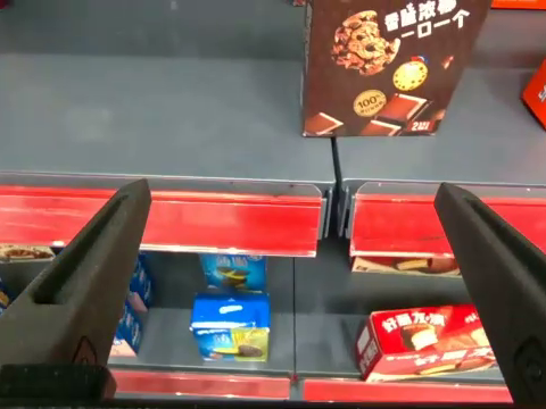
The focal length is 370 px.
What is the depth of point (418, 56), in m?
0.205
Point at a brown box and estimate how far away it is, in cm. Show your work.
Position in the image: (390, 68)
Opposite edges: (305, 68), (463, 68)
Size in the image = 463 - 305 = 158 px
Actual size ≈ 9.1 cm
Depth = focal length × actual size / size in the image = 370 × 9.1 / 158 = 21.3 cm
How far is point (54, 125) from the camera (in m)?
0.259
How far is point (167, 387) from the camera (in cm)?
56.4
